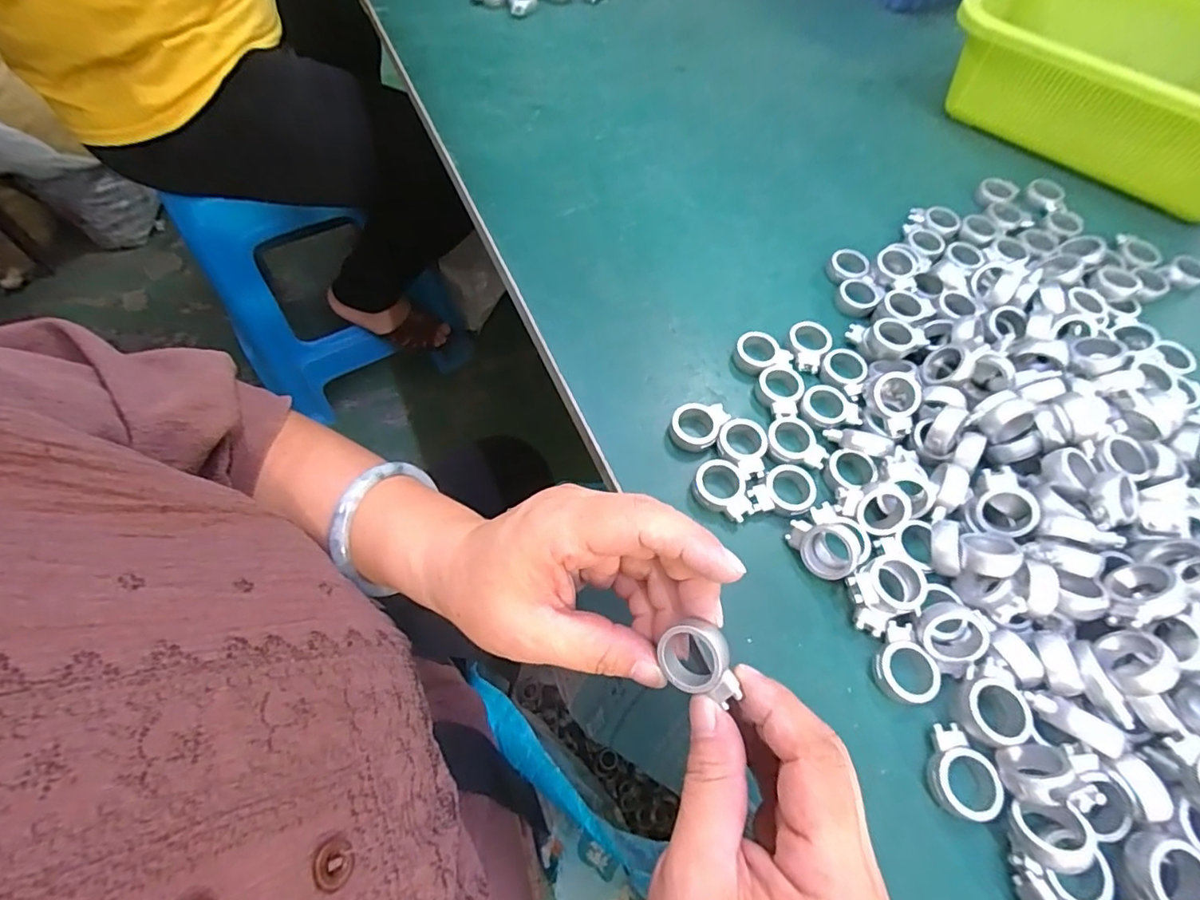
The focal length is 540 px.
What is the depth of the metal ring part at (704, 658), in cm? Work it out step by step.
Edges: (697, 618), (723, 709)
Physical size ≈ 3.5 cm
Size in pixels = √((723 - 697)² + (709 - 618)²) = 95 px
Depth = focal length × physical size / size in pixels = 540 × 3.5 / 95 = 19.9 cm
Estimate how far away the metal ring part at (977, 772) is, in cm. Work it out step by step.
Edges: (932, 729), (1004, 807)
Physical size ≈ 4.4 cm
Size in pixels = √((1004 - 932)² + (807 - 729)²) = 106 px
Depth = focal length × physical size / size in pixels = 540 × 4.4 / 106 = 22.4 cm
